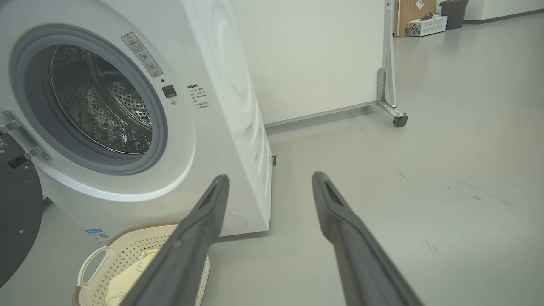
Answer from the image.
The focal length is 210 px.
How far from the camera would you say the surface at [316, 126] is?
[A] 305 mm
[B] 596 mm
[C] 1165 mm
C
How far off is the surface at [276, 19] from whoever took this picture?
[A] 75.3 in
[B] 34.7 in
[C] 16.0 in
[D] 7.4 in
B
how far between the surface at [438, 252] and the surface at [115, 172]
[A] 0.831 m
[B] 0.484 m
A
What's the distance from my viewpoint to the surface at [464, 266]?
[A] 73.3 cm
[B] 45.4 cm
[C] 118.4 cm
B
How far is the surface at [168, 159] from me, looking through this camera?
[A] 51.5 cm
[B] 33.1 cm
A
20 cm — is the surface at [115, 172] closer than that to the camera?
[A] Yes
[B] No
B
